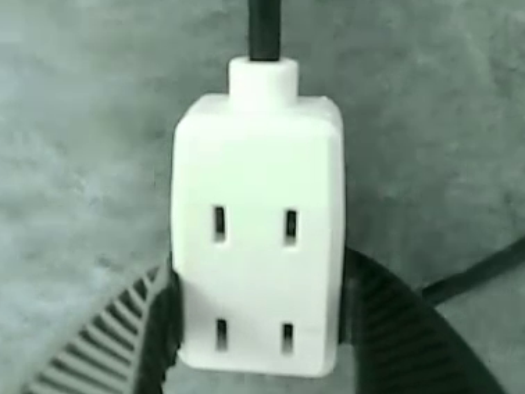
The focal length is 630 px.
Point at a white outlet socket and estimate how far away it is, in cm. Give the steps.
Location: (257, 219)
Edges: (258, 63), (258, 372)
Apparent size = 372 - 63 = 309 px
Physical size ≈ 5.6 cm
Depth = focal length * physical size / apparent size = 630 * 5.6 / 309 = 11.4 cm
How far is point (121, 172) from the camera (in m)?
0.126
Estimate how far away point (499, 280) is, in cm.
13.6
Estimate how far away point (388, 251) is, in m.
0.133
